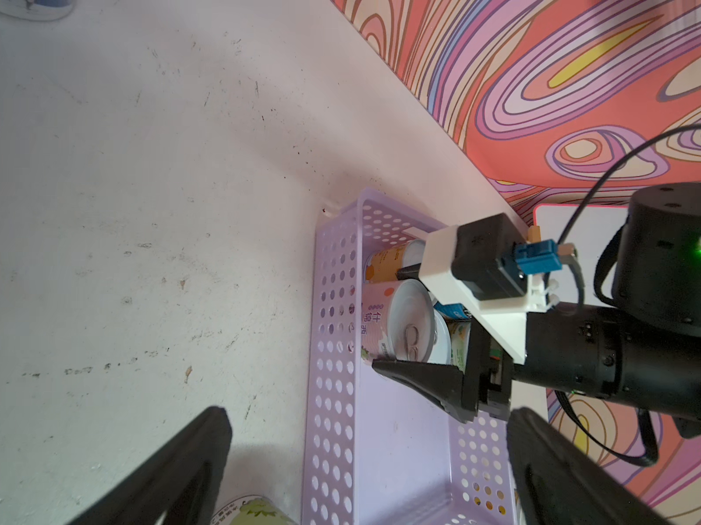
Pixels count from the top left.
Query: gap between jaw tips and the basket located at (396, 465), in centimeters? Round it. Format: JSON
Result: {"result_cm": 30}
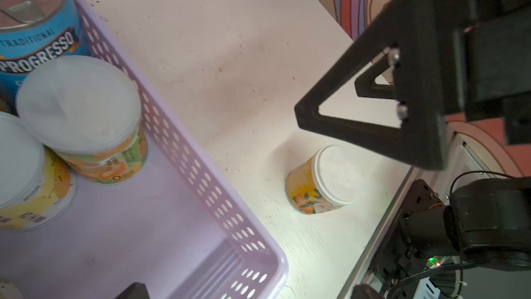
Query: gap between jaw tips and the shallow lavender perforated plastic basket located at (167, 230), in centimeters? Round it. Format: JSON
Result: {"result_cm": 16}
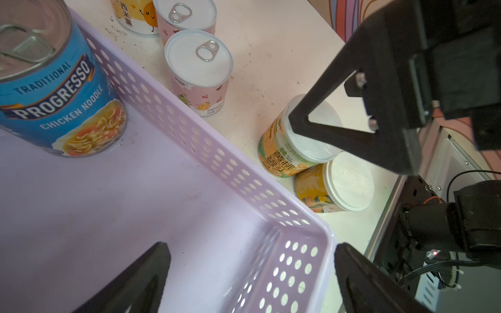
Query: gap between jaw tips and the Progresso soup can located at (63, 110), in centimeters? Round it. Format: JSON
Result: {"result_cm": 16}
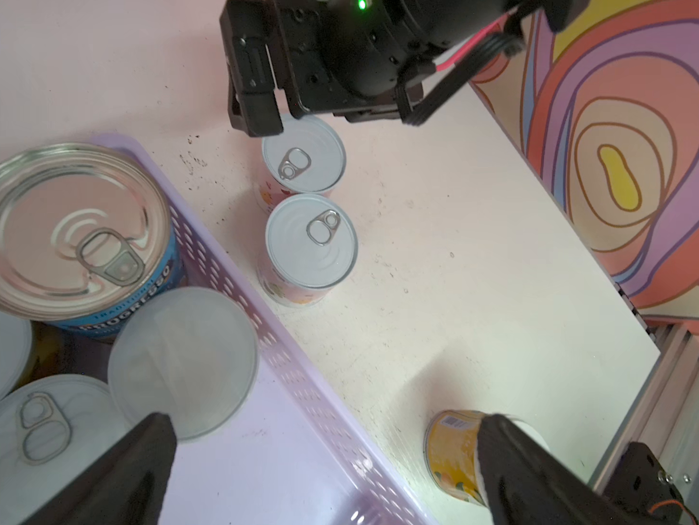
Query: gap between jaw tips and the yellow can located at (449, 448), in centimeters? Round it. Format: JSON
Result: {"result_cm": 21}
